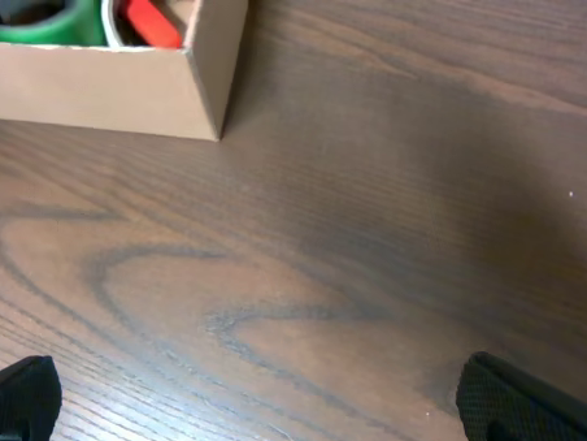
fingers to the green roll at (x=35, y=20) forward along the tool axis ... 23.8 cm
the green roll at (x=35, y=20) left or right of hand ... Left
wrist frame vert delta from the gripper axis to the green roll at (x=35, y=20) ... 8.4 cm up
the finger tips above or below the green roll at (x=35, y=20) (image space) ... Below
